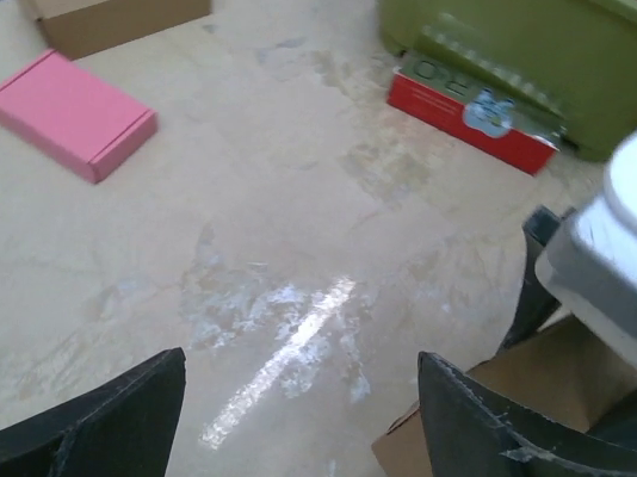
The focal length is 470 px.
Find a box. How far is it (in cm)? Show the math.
Position in the image: (87, 124)
Endpoints: (12, 77), (131, 153)
Apparent span = √((131 − 12)² + (153 − 77)²) = 141 px
Actual span ≈ 13.2 cm
Distance = focal length × actual span / apparent span = 470 × 13.2 / 141 = 44.0 cm
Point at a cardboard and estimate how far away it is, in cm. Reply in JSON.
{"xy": [80, 23], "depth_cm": 45.7}
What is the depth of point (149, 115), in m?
0.436
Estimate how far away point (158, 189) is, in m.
0.432
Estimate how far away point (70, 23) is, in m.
0.452
